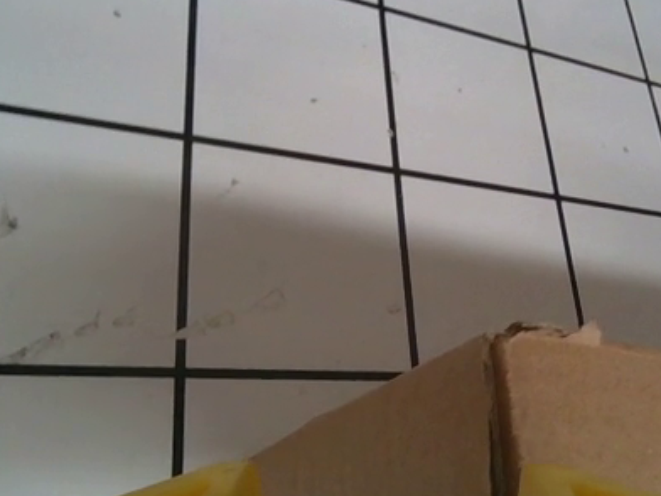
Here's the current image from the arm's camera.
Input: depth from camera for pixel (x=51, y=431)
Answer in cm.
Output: Somewhere near 22.9 cm.
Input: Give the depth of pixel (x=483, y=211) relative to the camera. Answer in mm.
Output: About 335 mm from the camera.
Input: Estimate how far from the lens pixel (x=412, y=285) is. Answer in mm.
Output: Maybe 303 mm.
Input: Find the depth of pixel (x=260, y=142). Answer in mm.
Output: Estimated at 301 mm.
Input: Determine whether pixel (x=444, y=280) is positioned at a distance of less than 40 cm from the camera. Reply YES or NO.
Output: YES.
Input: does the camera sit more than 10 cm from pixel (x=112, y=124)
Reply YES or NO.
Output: YES.
